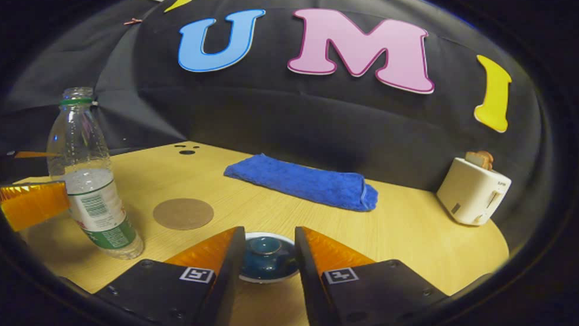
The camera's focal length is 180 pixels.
> closer to camera: point x=338, y=147 or point x=179, y=217?
It looks like point x=179, y=217 is nearer.
> Quick check: how far is point x=338, y=147 from point x=179, y=217?
40.9 cm
> Looking at this photo, would you say point x=272, y=301 is nearer to the camera than point x=199, y=103? Reply YES or NO.
YES
> depth of point x=203, y=248
Around 9.4 cm.
> checking depth order, point x=326, y=82 or point x=216, y=244 nearer the camera?
Point x=216, y=244 sits closer.
> Please compute the straight-line distance between point x=199, y=103 and point x=272, y=301.
Just about 62.2 cm.
